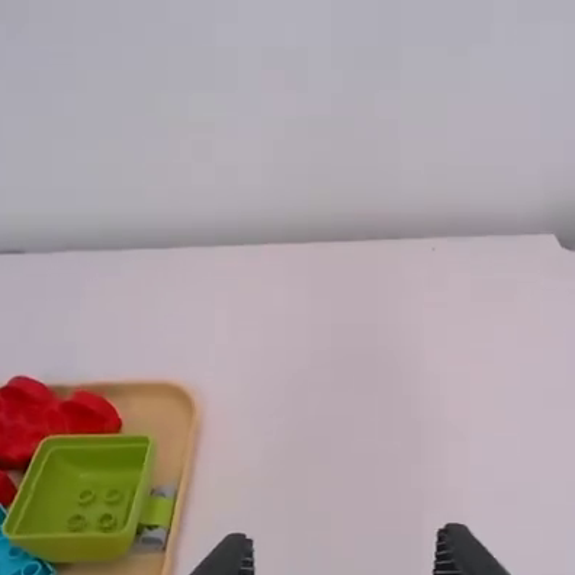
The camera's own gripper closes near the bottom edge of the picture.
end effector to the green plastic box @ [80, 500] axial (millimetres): 177
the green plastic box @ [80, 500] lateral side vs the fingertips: left
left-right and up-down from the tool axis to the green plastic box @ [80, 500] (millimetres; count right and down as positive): -147, 139
